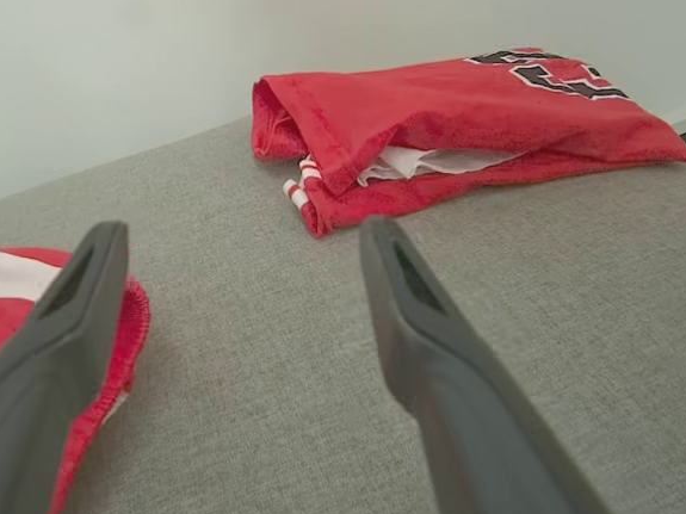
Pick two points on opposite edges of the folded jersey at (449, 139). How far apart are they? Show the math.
Real size: about 22.1 cm
Edge pixels: (262, 160), (657, 117)
Size in pixels = sqrt((657 - 262)^2 + (160 - 117)^2) = 397 px
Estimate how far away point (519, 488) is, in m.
0.06
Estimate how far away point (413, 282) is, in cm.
9.4
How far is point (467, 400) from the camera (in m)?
0.07
